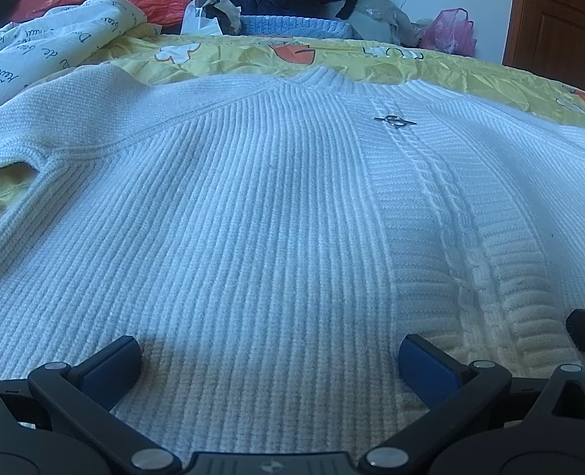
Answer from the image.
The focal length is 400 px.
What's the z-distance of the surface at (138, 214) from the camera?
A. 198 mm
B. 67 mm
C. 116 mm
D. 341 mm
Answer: A
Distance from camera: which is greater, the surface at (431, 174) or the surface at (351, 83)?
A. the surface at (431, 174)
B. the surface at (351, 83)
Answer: B
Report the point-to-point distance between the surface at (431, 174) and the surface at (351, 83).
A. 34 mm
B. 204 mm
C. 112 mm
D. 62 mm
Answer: B
